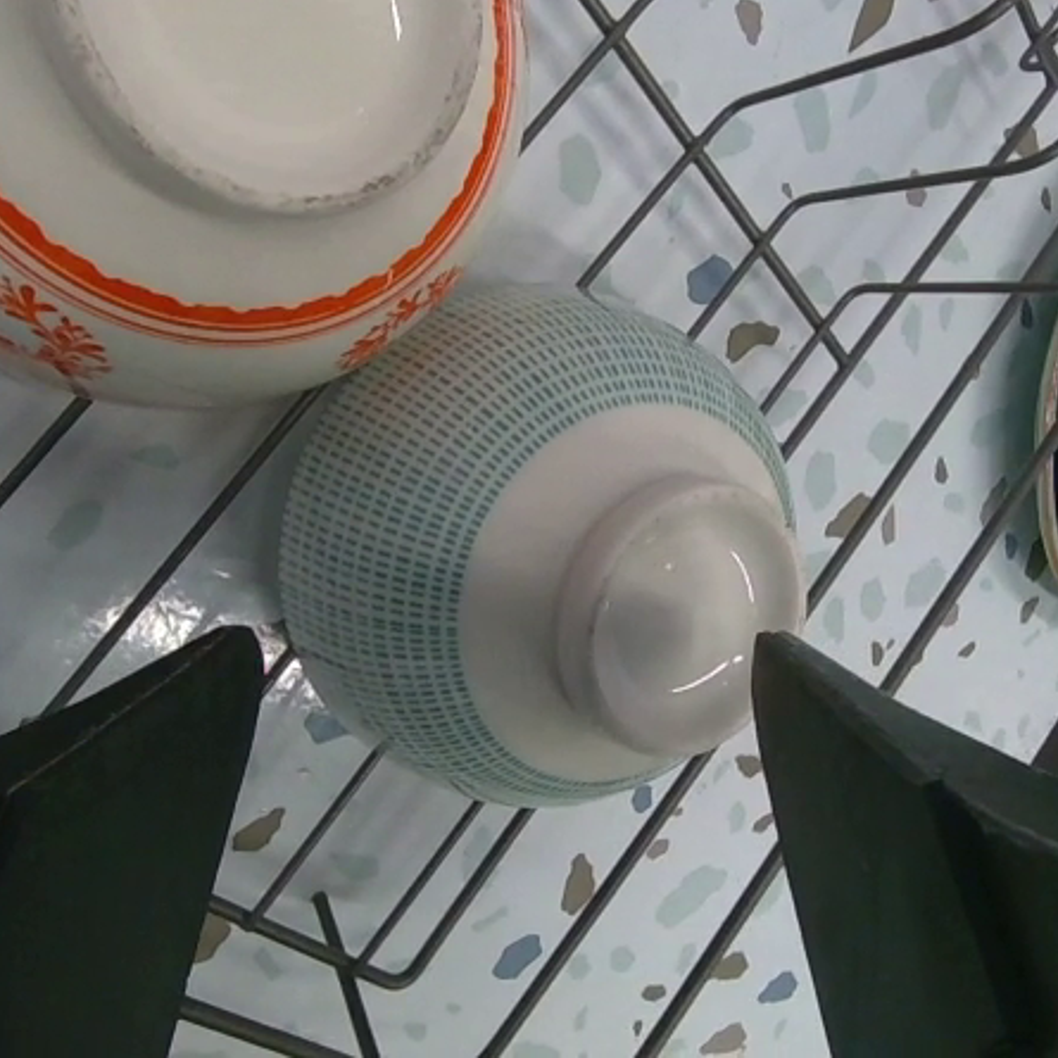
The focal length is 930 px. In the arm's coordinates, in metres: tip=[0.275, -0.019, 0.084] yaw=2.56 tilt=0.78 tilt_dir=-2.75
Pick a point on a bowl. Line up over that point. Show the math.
Bowl: pixel (543, 557)
Going straight down, the gripper lands at: (499, 644)
Error right in the picture: about 0.006 m
Error up in the picture: about 0.014 m
Picture right, in the arm's axes = (cos(yaw), sin(yaw)) = (cos(2.56), sin(2.56)) = (-0.836, 0.549)
Picture up, in the arm's axes = (-sin(yaw), cos(yaw)) = (-0.549, -0.836)
Move = error right * picture right + error up * picture up = 0.006 * (-0.836, 0.549) + 0.014 * (-0.549, -0.836) = (-0.013, -0.008) m
Target = tip + move = (0.275, -0.019) + (-0.013, -0.008) = (0.262, -0.027) m
Length of the move = sqrt((-0.013)^2 + (-0.008)^2) = 0.015 m
Lined up already (within 0.02 m)? 0.015 < 0.02, so yes
